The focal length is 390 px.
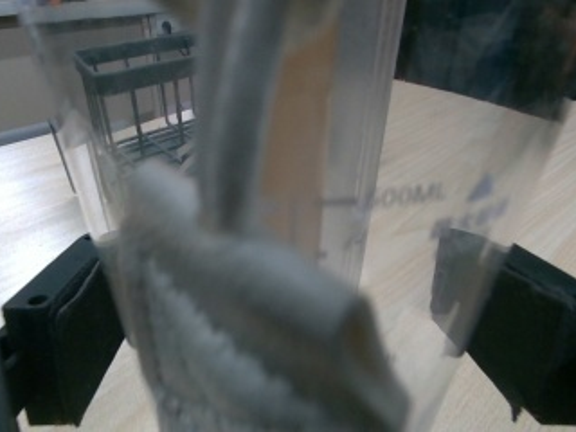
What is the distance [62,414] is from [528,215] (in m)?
0.276

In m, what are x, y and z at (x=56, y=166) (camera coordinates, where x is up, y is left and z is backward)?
(0.043, 0.201, -0.322)

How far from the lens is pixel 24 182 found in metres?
0.295

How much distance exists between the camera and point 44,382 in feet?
0.205

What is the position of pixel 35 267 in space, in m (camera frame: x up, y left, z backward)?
(-0.029, 0.143, -0.209)

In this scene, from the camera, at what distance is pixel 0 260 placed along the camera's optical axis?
0.213m

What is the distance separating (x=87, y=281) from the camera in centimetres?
7.1

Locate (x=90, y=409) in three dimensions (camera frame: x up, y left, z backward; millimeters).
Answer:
(-73, 75, -141)

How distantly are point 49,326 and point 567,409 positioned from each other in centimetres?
8.9

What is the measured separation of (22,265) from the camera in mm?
209

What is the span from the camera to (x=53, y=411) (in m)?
0.064

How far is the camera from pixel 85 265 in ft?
0.242

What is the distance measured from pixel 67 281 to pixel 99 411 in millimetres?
101

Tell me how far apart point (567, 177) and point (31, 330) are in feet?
1.156

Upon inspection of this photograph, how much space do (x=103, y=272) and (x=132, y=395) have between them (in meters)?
0.095

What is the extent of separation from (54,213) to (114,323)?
0.717 ft

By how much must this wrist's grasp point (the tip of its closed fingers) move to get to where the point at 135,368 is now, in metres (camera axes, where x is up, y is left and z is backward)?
(-0.056, 0.063, -0.043)

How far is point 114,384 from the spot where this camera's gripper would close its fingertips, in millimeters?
99

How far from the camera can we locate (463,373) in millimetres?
162

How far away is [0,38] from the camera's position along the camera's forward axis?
3.877 feet
